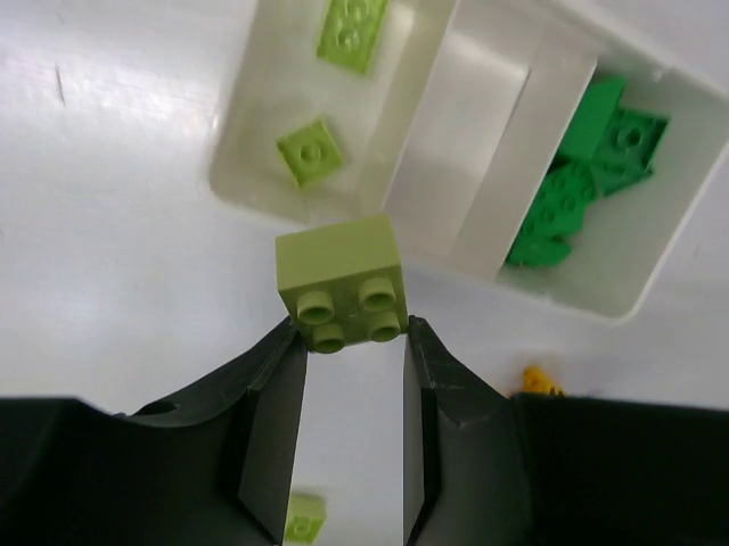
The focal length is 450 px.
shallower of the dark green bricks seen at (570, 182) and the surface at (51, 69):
The surface at (51, 69).
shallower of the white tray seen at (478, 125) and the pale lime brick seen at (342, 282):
The pale lime brick.
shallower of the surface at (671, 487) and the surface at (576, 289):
The surface at (671, 487).
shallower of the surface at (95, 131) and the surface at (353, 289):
The surface at (353, 289).
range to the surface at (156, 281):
29.1 cm.
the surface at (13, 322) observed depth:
27.9 cm.
